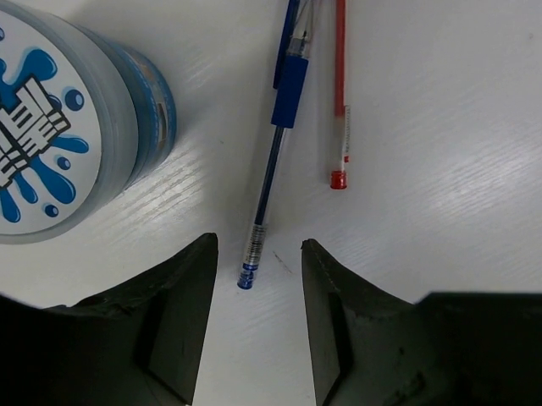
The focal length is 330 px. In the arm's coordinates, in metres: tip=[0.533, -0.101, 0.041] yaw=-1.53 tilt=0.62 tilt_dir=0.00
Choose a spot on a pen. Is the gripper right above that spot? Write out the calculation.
Pen: pixel (292, 71)
Going straight down, the gripper lands at: (258, 232)
Offset right in the picture ≈ 0.015 m
Offset up in the picture ≈ 0.073 m
Picture right, in the arm's axes = (cos(yaw), sin(yaw)) = (cos(-1.53), sin(-1.53)) = (0.041, -0.999)
Picture up, in the arm's axes = (-sin(yaw), cos(yaw)) = (0.999, 0.041)
Move = offset right · picture right + offset up · picture up = 0.015 · (0.041, -0.999) + 0.073 · (0.999, 0.041) = (0.074, -0.012) m
Goal = tip + move = (0.533, -0.101) + (0.074, -0.012) = (0.607, -0.113) m
Length of the move = √(0.074² + (-0.012)²) = 0.075 m
Lined up (within 0.02 m)? 0.075 ≥ 0.02, so no
